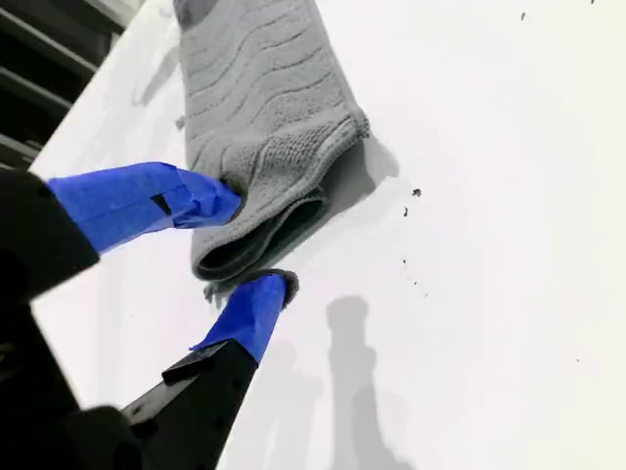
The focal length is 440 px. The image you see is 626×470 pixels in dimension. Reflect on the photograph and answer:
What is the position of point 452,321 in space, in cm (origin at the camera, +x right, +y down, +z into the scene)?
(4.1, 2.6, 13.3)

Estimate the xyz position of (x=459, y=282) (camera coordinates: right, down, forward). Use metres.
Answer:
(0.043, 0.015, 0.135)

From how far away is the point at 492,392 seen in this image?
123 millimetres

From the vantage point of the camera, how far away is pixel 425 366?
0.439ft

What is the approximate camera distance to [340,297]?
0.530 ft

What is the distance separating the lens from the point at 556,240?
121mm

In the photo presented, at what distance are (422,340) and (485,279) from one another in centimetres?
2.7

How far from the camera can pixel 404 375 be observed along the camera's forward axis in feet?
0.451

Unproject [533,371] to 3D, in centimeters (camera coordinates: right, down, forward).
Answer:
(5.8, 3.7, 11.9)

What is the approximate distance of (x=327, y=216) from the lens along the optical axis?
17.9 centimetres

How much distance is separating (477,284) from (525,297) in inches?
0.52

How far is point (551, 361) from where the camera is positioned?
117 mm

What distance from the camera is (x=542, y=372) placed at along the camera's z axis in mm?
117

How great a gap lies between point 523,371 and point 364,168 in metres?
0.091

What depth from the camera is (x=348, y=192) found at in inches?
6.90

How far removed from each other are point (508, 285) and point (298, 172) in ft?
0.262
